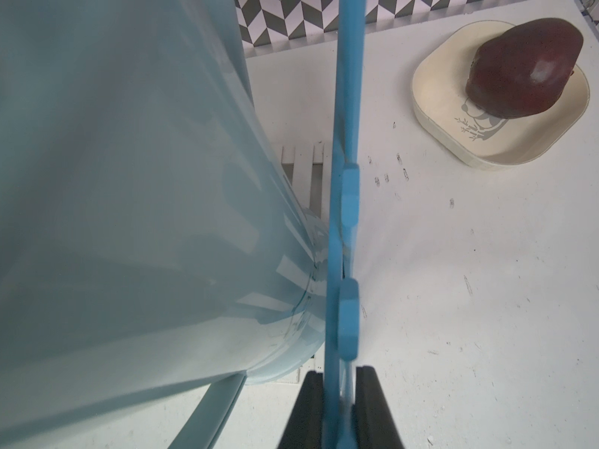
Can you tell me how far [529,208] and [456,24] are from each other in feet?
0.787

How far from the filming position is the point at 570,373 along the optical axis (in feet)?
0.629

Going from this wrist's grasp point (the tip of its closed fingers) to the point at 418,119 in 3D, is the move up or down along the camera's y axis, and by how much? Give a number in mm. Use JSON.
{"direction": "up", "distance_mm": 161}

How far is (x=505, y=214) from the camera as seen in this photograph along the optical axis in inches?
9.34

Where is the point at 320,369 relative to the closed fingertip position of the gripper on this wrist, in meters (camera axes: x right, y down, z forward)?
(0.009, 0.064, 0.121)

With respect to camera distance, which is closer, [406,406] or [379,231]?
[406,406]

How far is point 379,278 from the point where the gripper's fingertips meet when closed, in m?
0.154

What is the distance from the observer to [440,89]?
0.934 ft

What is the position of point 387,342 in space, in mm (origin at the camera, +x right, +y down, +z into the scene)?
(77, 96, 214)

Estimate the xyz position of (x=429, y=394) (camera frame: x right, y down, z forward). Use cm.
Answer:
(10.7, 13.0, 19.8)

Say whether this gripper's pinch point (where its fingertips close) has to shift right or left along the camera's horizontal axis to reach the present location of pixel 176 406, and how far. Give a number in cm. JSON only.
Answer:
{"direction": "left", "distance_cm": 11.6}

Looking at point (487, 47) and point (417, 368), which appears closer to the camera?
point (417, 368)

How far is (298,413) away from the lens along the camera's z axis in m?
0.067

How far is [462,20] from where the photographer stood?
1.047ft

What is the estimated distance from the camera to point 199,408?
113 mm

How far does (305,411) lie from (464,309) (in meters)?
0.209

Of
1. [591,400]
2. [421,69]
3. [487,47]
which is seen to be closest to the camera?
[591,400]

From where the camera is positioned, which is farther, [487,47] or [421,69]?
[421,69]

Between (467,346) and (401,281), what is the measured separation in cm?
7.1

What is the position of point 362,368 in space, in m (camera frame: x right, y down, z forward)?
(0.020, 0.042, 0.077)

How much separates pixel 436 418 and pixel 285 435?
19.8 cm

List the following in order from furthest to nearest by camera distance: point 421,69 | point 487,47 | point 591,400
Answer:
point 421,69
point 487,47
point 591,400

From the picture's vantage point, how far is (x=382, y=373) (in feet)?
0.679

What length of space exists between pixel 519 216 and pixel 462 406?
171 millimetres

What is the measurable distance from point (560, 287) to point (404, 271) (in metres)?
0.135

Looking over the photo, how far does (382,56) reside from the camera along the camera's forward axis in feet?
1.040

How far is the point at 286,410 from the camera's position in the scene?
0.207 meters
